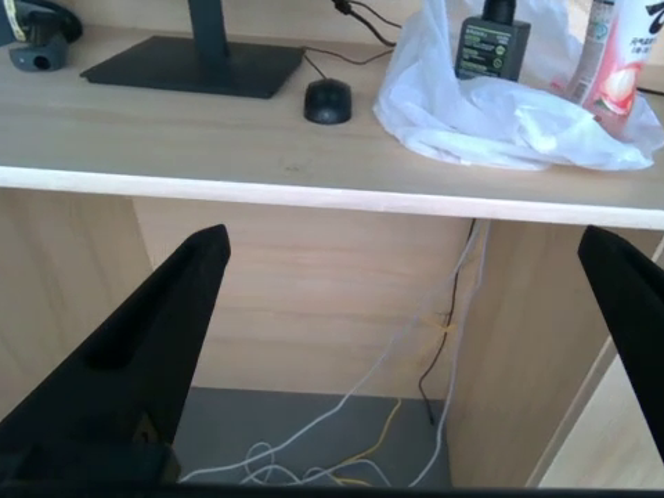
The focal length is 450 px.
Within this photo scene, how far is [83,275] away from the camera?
2.822 feet

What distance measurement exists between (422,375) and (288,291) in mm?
426

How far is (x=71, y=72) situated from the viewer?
1.940ft

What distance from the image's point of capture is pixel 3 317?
2.350 feet

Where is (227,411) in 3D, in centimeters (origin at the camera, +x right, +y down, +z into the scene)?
(-28.0, 44.5, 126.9)

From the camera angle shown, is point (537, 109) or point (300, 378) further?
point (300, 378)

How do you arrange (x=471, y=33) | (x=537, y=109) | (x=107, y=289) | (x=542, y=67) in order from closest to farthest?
(x=537, y=109) < (x=471, y=33) < (x=542, y=67) < (x=107, y=289)

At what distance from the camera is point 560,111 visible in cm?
33.1

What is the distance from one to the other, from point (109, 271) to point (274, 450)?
0.608 metres

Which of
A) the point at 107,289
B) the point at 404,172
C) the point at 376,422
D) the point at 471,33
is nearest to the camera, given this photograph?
the point at 404,172

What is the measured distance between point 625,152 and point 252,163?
304 mm

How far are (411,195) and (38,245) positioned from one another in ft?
2.086

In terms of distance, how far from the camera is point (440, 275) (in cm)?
99.3

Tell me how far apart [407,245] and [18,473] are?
0.916 metres

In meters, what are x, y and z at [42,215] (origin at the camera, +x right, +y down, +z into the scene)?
(-0.436, -0.051, 0.735)

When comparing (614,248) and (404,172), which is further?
(404,172)

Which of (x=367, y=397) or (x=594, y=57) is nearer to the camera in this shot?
(x=594, y=57)

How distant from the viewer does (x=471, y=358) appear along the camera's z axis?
0.980 metres

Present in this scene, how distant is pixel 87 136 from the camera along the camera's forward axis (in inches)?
17.35

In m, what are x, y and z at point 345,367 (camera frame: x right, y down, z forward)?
(0.039, 0.318, 1.219)

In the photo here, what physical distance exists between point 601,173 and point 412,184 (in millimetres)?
182

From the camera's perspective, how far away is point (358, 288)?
104.9 centimetres

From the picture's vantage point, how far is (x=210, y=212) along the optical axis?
3.194 feet
